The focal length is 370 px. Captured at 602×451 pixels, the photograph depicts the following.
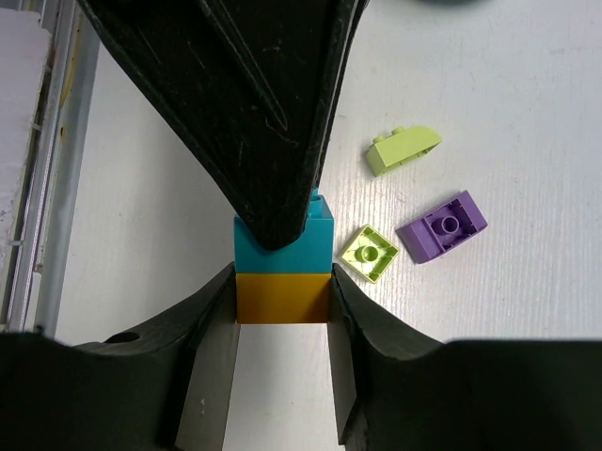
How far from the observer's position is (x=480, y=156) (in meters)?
0.300

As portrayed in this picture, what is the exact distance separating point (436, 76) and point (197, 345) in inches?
12.06

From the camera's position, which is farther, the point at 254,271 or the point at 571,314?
the point at 571,314

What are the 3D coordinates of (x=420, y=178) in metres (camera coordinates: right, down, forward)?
(0.097, -0.043, 0.297)

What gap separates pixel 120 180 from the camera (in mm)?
289

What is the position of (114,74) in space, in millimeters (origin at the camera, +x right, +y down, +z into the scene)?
(-151, -127, 295)

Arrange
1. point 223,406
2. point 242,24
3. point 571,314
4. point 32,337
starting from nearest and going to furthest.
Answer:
point 32,337 < point 242,24 < point 223,406 < point 571,314

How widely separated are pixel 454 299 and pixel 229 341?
0.745 feet

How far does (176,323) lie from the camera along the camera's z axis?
3.36 inches

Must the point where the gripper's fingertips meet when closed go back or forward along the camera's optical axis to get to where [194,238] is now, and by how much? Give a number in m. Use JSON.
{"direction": "forward", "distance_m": 0.137}

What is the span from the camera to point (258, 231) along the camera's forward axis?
0.110 metres

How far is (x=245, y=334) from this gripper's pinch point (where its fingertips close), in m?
0.150

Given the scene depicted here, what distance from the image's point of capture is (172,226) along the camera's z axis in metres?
0.287

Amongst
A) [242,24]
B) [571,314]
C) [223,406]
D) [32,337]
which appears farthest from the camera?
[571,314]

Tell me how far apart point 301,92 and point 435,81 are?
0.841 feet

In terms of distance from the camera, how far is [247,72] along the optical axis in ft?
0.299

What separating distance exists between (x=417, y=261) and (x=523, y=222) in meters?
0.096

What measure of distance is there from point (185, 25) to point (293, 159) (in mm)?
41

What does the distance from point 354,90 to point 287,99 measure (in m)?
0.229

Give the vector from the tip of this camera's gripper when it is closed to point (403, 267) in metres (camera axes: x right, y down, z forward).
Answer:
(0.087, 0.012, 0.141)

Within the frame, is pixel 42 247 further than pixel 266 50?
Yes

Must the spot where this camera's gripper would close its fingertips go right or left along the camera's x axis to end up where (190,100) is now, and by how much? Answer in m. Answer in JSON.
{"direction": "left", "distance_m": 0.022}

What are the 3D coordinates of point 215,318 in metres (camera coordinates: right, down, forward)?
(-0.022, 0.023, 0.095)

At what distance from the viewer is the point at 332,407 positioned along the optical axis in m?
0.278

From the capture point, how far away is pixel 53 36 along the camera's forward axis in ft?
0.998

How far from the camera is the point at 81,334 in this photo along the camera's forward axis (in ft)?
0.910
